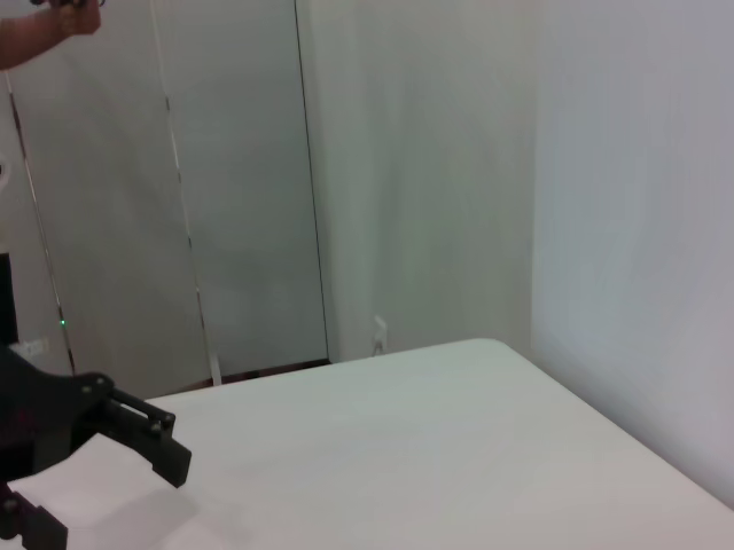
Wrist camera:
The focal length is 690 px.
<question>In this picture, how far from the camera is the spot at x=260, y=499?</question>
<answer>54.0 cm.</answer>
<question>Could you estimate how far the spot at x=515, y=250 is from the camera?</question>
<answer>81.7 cm.</answer>
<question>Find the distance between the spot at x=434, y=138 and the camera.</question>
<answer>100.5 cm.</answer>
